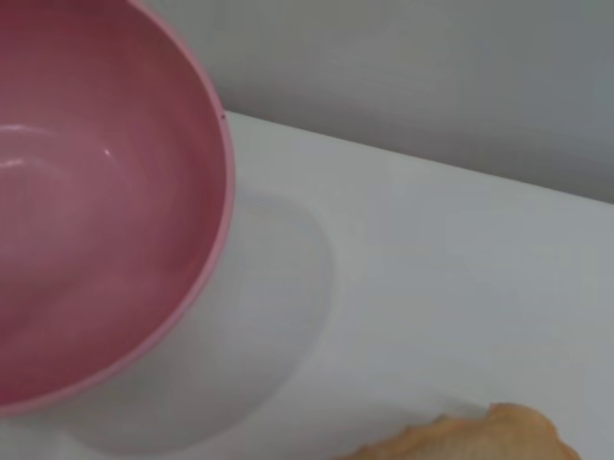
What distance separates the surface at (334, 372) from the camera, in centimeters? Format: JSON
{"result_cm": 27.7}
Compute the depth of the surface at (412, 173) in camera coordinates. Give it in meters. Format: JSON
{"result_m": 0.368}
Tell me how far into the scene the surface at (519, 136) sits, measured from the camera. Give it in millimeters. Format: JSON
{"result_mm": 359}
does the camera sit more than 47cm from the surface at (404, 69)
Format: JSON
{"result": false}
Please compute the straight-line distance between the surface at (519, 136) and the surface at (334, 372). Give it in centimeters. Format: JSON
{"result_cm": 19.0}
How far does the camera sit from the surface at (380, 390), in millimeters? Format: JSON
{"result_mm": 270}
